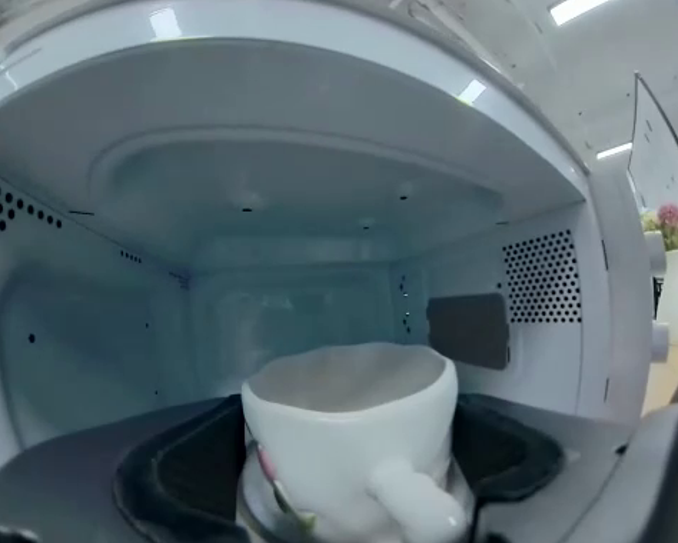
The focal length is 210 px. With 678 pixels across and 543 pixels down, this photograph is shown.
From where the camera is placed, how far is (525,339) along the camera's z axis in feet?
0.446

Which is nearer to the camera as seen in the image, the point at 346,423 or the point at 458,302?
the point at 346,423

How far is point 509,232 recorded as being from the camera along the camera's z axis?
153 mm

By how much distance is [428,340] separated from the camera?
25.5cm

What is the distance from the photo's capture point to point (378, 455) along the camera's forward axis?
0.061 m

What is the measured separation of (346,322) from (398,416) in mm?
244

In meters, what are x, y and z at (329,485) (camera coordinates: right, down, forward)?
(-0.005, 0.081, 0.060)

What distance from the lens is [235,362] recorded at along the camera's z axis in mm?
251

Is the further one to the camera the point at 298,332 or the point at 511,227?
the point at 298,332

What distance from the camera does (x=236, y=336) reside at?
25.7cm

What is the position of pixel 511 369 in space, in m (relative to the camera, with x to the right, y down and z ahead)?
(0.151, 0.084, 0.145)

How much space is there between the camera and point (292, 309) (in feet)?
0.934

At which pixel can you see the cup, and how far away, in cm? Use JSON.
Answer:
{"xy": [349, 433], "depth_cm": 6.1}

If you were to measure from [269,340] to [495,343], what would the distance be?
260 millimetres

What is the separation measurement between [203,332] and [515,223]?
34.9 centimetres

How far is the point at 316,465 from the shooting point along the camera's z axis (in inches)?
2.45

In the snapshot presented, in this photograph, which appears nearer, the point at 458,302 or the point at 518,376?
the point at 518,376

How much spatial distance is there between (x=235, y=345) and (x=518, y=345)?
0.309 meters
